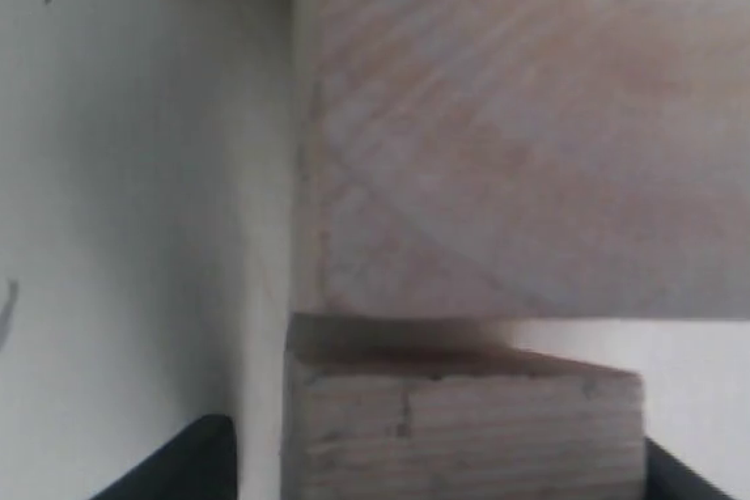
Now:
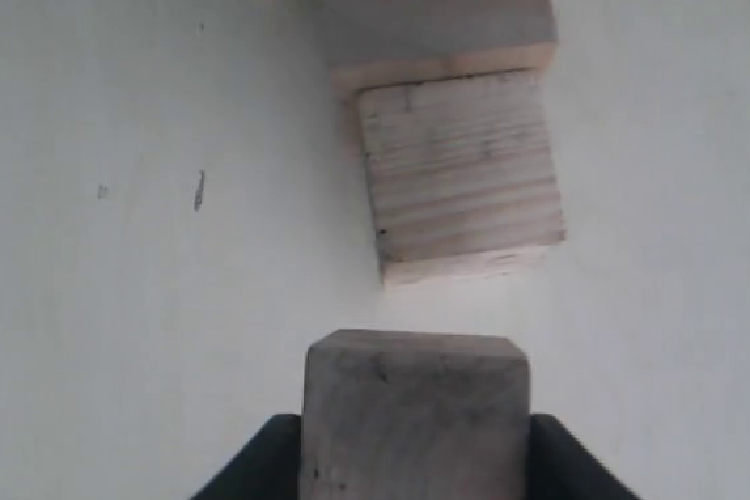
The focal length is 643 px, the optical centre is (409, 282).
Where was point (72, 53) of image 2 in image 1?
out of view
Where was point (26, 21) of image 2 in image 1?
out of view
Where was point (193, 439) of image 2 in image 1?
out of view
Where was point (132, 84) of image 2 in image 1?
out of view
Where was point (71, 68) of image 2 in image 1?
out of view
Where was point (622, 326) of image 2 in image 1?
out of view
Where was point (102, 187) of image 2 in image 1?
out of view
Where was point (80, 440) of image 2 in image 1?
out of view
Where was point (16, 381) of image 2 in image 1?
out of view
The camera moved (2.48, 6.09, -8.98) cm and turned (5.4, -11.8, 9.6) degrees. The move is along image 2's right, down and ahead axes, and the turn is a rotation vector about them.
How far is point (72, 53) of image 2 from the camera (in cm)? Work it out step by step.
In image 1: out of view, so can't triangulate
Depth ≈ 23.6 cm
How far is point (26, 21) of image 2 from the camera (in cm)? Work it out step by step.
In image 1: out of view, so can't triangulate
Depth ≈ 23.8 cm
